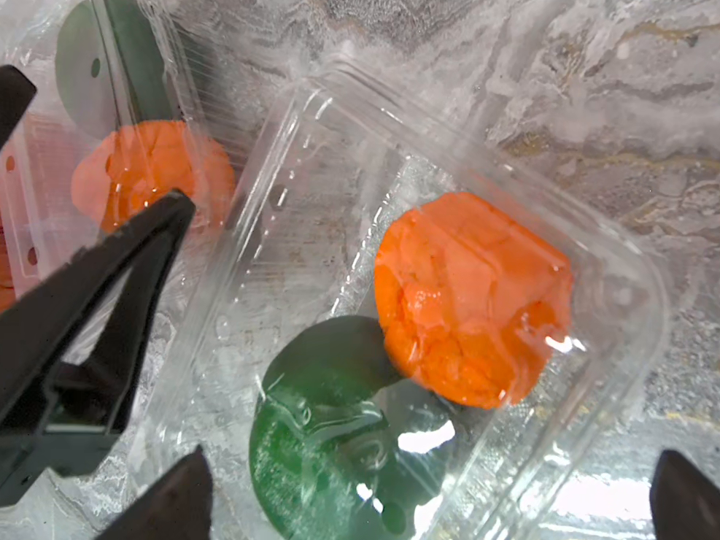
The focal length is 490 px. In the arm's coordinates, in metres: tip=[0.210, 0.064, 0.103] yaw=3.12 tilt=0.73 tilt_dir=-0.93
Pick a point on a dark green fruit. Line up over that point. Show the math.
Dark green fruit: at (335, 439)
Spot straight below the gripper: (507, 413)
Error right in the image: about -0.047 m
Error up in the image: about -0.010 m
Image right, in the arm's axes = (cos(yaw), sin(yaw)) = (cos(3.12), sin(3.12)) = (-1.000, 0.022)
Image up, in the arm's axes = (-sin(yaw), cos(yaw)) = (-0.022, -1.000)
Move = error right * image right + error up * image up = -0.047 * (-1.000, 0.022) + (-0.010) * (-0.022, -1.000) = (0.047, 0.009) m
Target = tip + move = (0.210, 0.064) + (0.047, 0.009) = (0.257, 0.073) m
Distance to move = sqrt(0.047^2 + 0.009^2) = 0.048 m
Lined up to begin with (within 0.02 m)? 0.048 >= 0.02, so no
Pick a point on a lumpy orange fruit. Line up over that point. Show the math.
Lumpy orange fruit: at (475, 296)
Spot straight below the gripper: (507, 413)
Error right in the image: about -0.008 m
Error up in the image: about 0.030 m
Image right, in the arm's axes = (cos(yaw), sin(yaw)) = (cos(3.12), sin(3.12)) = (-1.000, 0.022)
Image up, in the arm's axes = (-sin(yaw), cos(yaw)) = (-0.022, -1.000)
Move = error right * image right + error up * image up = -0.008 * (-1.000, 0.022) + 0.030 * (-0.022, -1.000) = (0.007, -0.030) m
Target = tip + move = (0.210, 0.064) + (0.007, -0.030) = (0.217, 0.034) m
Distance to move = sqrt(0.007^2 + (-0.030)^2) = 0.031 m
Lined up to begin with (within 0.02 m)? 0.031 >= 0.02, so no
